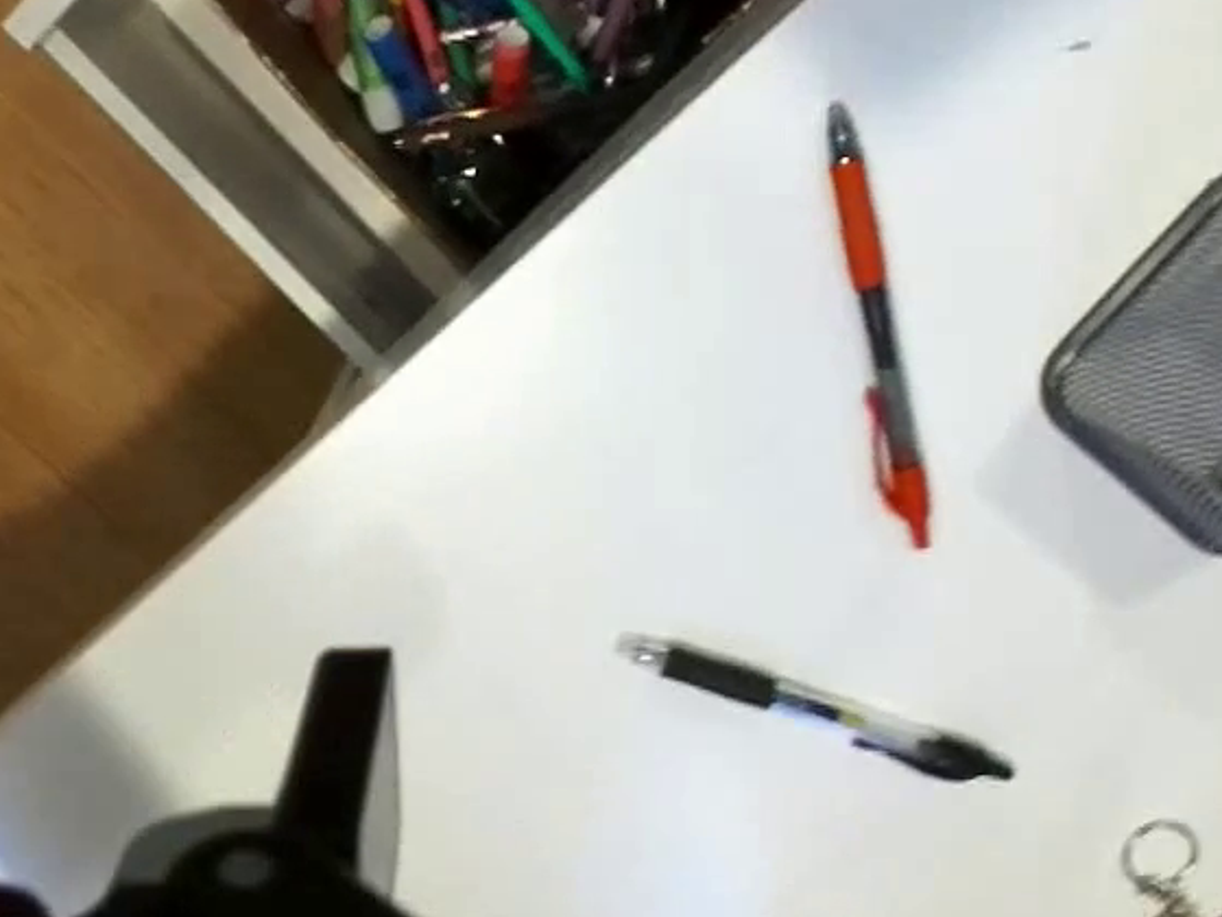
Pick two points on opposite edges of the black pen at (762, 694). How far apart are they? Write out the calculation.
True span ~ 14.1 cm
Edges: (618, 646), (1010, 777)
Span in pixels = sqrt((1010 - 618)**2 + (777 - 646)**2) = 413 px
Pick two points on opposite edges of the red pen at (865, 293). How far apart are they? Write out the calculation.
True span ~ 14.2 cm
Edges: (829, 107), (915, 546)
Span in pixels = sqrt((915 - 829)**2 + (546 - 107)**2) = 447 px
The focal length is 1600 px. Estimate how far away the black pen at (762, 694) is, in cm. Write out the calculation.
Depth = focal length * true span / span in pixels = 1600 * 14.1 / 413 = 54.6 cm
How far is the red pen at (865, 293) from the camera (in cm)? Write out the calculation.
Depth = focal length * true span / span in pixels = 1600 * 14.2 / 447 = 50.8 cm
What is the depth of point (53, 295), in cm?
122.3
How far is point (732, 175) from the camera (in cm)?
48.4
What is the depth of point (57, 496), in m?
1.281
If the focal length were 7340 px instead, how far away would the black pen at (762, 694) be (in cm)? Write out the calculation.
Depth = focal length * true span / span in pixels = 7340 * 14.1 / 413 = 250.6 cm
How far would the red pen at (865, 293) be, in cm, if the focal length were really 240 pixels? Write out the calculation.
Depth = focal length * true span / span in pixels = 240 * 14.2 / 447 = 7.6 cm
